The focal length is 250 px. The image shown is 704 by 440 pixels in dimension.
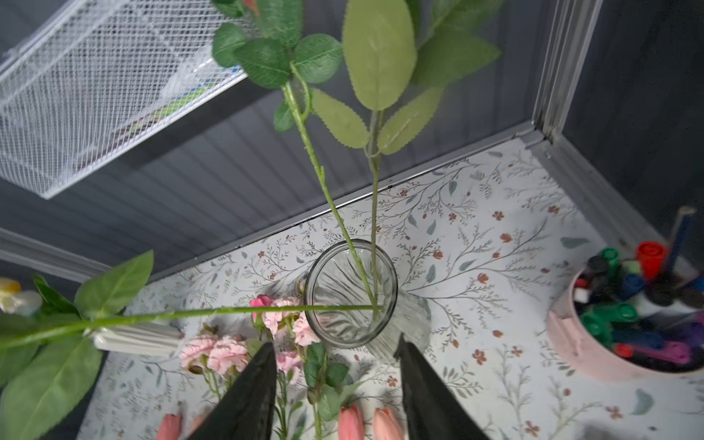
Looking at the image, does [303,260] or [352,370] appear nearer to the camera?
[352,370]

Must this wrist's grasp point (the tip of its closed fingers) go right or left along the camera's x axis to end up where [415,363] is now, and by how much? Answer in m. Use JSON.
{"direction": "right", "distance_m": 0.023}

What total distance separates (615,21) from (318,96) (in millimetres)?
416

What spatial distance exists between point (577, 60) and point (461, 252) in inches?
12.70

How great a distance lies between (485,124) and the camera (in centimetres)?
48.7

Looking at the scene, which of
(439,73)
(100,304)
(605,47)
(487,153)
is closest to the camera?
(439,73)

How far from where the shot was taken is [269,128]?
439 mm

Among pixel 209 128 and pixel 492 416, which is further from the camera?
pixel 209 128

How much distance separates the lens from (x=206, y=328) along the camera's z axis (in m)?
0.54

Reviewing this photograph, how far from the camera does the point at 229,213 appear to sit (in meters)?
0.60

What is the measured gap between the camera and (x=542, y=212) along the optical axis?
15.54 inches

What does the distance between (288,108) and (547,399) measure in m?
0.42

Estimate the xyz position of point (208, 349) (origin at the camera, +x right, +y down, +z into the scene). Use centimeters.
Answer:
(-26.1, 24.5, 48.3)

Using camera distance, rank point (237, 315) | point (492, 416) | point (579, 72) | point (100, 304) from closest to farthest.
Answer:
point (100, 304), point (492, 416), point (579, 72), point (237, 315)

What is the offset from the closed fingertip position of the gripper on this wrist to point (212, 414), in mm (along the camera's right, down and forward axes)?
(-34, -2, -31)

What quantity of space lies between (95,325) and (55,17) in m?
0.35

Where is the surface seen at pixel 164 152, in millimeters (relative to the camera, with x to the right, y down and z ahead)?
(-325, -109, 454)

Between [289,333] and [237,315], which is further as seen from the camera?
[237,315]

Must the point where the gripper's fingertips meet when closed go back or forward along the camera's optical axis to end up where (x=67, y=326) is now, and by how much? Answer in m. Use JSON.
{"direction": "forward", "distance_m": 0.044}

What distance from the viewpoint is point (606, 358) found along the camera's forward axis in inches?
9.11

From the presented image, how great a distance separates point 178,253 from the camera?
0.71m

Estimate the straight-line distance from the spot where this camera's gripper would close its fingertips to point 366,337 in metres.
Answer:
0.13

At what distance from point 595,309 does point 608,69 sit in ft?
1.03

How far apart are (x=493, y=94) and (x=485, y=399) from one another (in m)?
0.45

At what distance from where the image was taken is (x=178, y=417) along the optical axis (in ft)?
1.57

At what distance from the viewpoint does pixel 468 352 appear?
348 millimetres

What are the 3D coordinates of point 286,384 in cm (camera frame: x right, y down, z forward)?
(-8.9, 25.8, 40.6)
